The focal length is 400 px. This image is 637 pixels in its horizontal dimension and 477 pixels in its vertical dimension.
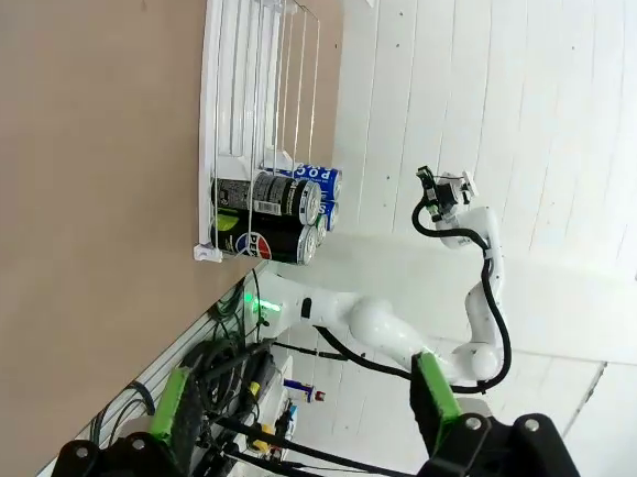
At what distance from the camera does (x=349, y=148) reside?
2.07 meters

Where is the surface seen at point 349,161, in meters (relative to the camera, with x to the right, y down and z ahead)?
(0.164, -0.413, 2.086)

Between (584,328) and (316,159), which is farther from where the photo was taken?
(584,328)

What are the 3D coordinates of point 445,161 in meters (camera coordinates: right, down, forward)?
(0.653, -0.402, 1.961)

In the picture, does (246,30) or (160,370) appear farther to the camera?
(160,370)

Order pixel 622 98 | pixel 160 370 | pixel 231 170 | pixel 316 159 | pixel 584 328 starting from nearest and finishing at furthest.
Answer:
1. pixel 231 170
2. pixel 160 370
3. pixel 316 159
4. pixel 622 98
5. pixel 584 328

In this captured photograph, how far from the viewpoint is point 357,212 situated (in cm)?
215.3

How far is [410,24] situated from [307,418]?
263.9 cm

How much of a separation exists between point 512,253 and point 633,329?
105.3cm

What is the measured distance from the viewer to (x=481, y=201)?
197.0 centimetres

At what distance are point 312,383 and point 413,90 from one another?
1.95 metres

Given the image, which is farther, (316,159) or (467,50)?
(467,50)

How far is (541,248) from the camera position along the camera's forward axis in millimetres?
1954

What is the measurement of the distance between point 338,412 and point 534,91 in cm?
238.6

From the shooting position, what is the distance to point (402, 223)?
210.3 cm

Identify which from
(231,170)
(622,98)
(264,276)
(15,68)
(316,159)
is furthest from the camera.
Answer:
(622,98)

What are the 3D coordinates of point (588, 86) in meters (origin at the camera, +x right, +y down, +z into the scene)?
(1.428, -0.813, 1.659)

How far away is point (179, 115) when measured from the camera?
0.42 metres

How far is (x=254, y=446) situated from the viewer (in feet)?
3.78

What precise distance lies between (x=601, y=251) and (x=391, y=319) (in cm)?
166.8

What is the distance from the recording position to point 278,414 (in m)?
1.23

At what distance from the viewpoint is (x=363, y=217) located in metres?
2.15

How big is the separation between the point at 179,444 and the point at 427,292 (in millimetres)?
2175
